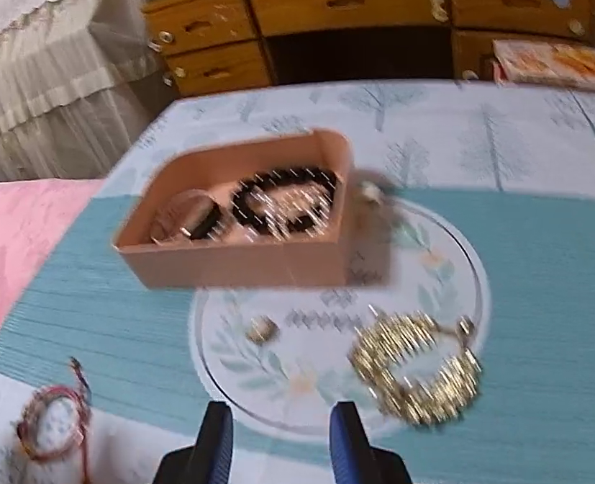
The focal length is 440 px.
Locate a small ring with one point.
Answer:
(262, 331)

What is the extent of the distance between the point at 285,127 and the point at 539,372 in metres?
0.35

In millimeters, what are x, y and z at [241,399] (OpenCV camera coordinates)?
(-34, 94, 252)

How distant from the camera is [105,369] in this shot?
293 millimetres

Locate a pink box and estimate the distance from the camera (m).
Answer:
[243,258], 0.292 m

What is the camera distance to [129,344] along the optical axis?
0.30m

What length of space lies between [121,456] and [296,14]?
41.81 inches

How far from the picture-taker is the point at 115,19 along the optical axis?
1164 mm

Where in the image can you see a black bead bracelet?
[286, 200]

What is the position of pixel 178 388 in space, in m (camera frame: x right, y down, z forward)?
(-0.078, 0.094, 0.267)

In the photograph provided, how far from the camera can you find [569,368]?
0.695 feet

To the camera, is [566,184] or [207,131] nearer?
[566,184]

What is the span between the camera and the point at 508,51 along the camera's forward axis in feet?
2.42

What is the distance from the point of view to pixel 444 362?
23.7 cm

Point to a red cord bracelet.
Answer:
(56, 420)

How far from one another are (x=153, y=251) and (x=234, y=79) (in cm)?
104.5

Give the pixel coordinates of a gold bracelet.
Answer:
(416,373)

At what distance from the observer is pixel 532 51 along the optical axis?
726 mm

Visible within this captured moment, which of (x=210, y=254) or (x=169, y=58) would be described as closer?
(x=210, y=254)

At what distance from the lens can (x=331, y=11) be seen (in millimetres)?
981

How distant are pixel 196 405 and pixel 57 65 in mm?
1403

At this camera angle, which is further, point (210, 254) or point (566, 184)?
point (566, 184)
